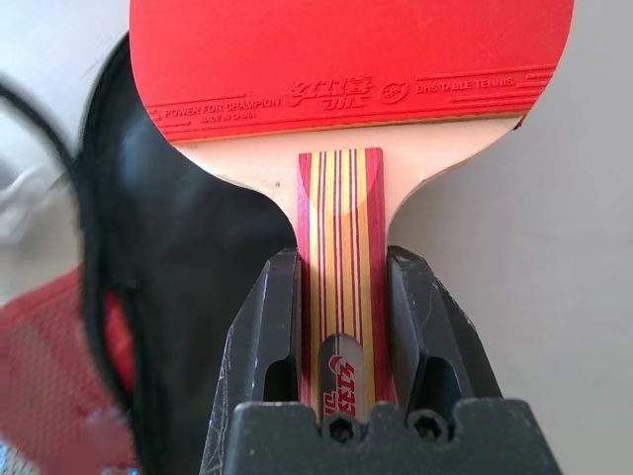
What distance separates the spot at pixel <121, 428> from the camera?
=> 185 millimeters
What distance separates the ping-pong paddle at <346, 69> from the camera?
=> 119 millimeters
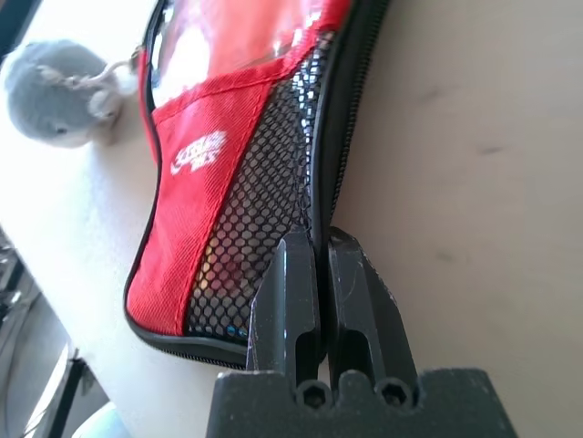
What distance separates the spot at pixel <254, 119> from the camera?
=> 144 millimeters
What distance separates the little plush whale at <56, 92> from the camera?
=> 226 millimeters
